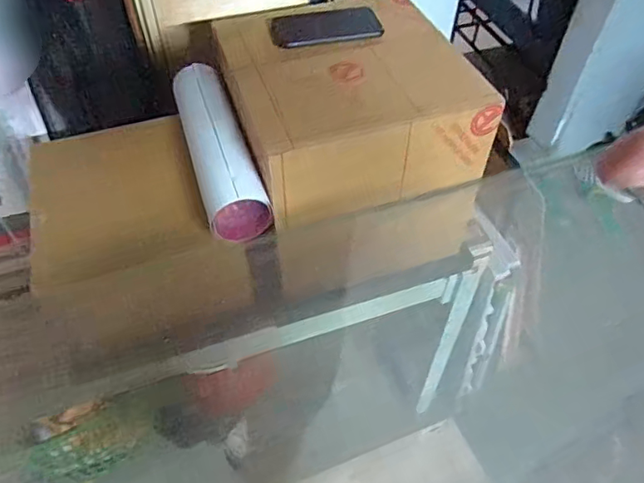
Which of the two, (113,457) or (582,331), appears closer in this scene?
(113,457)

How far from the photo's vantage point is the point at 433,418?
1.45 metres

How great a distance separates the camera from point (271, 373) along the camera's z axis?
142.1 cm

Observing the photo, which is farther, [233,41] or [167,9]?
[167,9]

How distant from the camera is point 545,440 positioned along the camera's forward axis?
147.7 cm

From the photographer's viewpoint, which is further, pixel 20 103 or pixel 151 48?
pixel 151 48

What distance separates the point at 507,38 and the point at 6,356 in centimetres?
222.0

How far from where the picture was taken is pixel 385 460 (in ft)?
4.60

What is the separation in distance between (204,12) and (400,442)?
1149 mm

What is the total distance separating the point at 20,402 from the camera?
4.011 ft

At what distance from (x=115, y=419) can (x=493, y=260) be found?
97.3 cm

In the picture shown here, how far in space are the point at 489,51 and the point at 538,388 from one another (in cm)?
161.9

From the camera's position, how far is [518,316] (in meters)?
1.31

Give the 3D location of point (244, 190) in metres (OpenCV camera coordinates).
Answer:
(-0.093, -0.061, 0.633)

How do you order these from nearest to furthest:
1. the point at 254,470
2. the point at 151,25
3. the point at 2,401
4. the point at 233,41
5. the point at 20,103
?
1. the point at 233,41
2. the point at 20,103
3. the point at 151,25
4. the point at 2,401
5. the point at 254,470

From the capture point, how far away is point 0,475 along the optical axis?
47.60 inches

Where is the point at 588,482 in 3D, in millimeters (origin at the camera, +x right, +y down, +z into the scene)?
(691, 625, 1365)

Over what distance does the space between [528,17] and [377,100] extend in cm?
184.7

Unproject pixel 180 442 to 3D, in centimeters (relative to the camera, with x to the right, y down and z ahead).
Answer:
(-36.2, 51.5, 134.0)

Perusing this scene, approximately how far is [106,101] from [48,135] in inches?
4.56

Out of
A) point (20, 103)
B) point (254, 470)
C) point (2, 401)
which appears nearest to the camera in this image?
point (20, 103)

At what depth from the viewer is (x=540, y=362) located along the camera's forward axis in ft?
4.77

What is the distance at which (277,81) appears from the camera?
66.9cm
